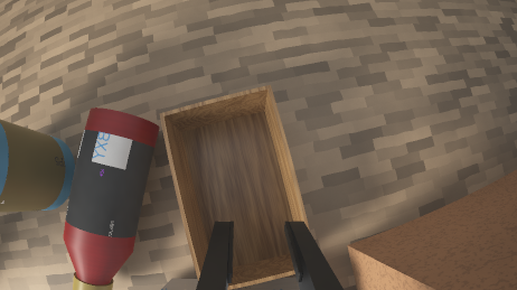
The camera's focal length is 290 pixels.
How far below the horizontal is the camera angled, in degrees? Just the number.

80

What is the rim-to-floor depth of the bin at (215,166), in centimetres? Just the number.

5

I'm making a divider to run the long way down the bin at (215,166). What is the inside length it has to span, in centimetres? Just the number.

11

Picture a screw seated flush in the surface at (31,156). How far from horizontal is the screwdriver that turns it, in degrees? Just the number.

0

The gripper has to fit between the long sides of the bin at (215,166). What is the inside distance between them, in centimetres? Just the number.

6

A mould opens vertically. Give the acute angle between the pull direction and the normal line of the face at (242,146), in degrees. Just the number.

0

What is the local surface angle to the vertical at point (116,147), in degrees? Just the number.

63

